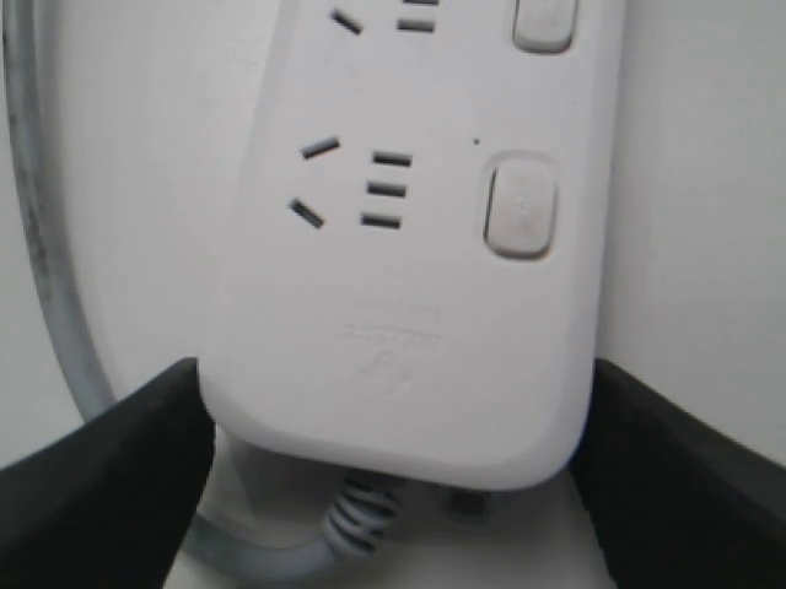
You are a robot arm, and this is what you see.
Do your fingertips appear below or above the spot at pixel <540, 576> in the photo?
above
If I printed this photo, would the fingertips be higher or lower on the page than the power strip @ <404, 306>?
lower
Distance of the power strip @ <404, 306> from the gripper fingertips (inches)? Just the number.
1.2
